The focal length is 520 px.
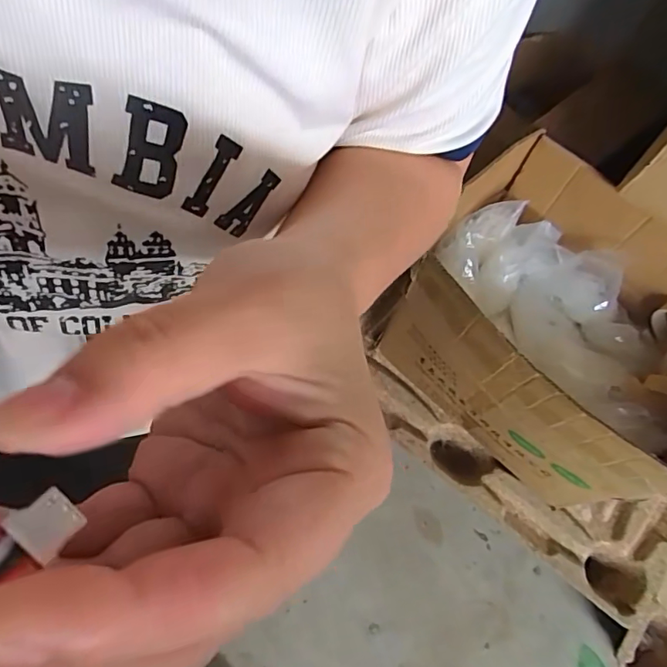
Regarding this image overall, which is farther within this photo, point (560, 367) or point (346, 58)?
point (560, 367)

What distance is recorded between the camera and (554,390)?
0.801m

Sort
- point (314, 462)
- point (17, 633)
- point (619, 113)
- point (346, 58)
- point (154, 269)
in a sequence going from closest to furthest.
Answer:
point (17, 633) < point (314, 462) < point (346, 58) < point (154, 269) < point (619, 113)

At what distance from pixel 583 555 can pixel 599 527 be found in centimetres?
7.4

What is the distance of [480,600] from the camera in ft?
3.955

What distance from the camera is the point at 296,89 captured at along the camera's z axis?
0.208 meters

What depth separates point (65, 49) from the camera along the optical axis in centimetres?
16.4

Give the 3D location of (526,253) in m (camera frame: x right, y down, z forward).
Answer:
(0.413, -0.169, 1.155)

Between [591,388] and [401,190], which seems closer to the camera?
[401,190]

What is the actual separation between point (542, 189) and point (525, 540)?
754 mm

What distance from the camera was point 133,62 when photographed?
0.177 meters

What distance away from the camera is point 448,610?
119.7 centimetres

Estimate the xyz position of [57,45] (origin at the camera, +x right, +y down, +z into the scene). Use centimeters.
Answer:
(-8.7, -9.0, 16.3)

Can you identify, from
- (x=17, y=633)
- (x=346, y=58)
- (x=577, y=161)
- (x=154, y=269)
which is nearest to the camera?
(x=17, y=633)

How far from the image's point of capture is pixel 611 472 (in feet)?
2.780

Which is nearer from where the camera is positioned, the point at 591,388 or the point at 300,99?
the point at 300,99

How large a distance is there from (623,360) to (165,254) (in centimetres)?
102.6

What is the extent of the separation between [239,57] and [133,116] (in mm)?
44

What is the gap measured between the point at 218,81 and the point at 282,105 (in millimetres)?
29

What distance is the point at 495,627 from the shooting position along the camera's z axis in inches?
46.84

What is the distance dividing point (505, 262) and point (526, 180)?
0.170m

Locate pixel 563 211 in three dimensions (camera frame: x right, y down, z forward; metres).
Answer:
(0.442, -0.234, 1.044)

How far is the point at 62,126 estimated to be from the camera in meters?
0.178
